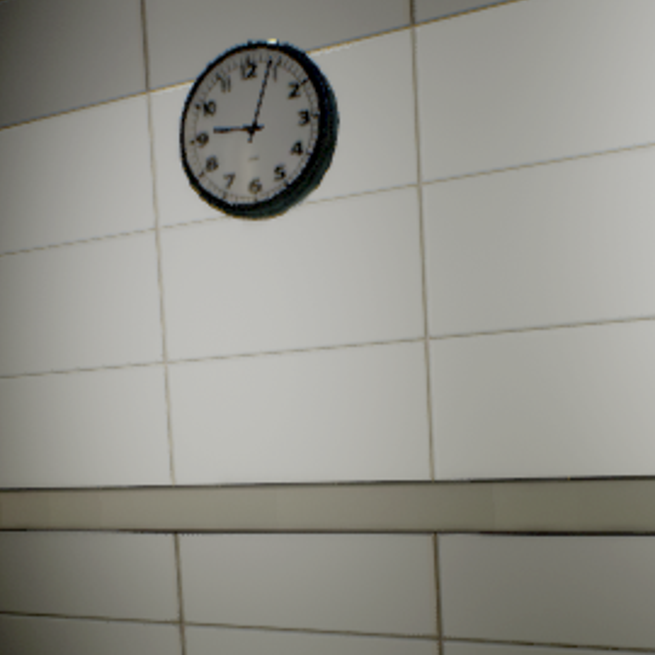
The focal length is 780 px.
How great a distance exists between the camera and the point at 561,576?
238 centimetres

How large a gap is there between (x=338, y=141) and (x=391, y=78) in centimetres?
26

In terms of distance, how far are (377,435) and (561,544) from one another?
689 mm

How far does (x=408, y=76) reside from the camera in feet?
8.92

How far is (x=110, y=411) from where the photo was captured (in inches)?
118

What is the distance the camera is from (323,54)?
9.27 ft

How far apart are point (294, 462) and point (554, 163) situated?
127 centimetres

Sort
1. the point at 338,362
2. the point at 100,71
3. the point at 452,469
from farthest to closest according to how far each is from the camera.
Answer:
the point at 100,71, the point at 338,362, the point at 452,469

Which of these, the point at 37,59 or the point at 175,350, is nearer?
the point at 175,350

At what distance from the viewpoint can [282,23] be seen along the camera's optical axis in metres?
2.89

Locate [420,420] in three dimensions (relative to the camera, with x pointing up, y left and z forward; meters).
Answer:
(-0.33, -0.31, 2.58)

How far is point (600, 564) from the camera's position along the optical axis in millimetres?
2348

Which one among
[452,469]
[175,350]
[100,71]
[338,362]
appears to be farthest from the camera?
[100,71]

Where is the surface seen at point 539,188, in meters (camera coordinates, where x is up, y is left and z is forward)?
(0.40, -0.65, 2.54)

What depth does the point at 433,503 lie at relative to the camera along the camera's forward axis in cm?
249

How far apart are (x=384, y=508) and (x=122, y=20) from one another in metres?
2.06

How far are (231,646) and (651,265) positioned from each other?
192 cm

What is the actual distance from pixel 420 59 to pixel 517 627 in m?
1.86

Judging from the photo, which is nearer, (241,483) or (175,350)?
(241,483)

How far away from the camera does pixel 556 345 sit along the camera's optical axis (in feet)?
8.10

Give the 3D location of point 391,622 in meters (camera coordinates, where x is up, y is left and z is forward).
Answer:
(-1.02, -0.22, 2.54)

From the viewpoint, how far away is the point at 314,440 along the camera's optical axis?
270 cm

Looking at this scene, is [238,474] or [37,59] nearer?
[238,474]
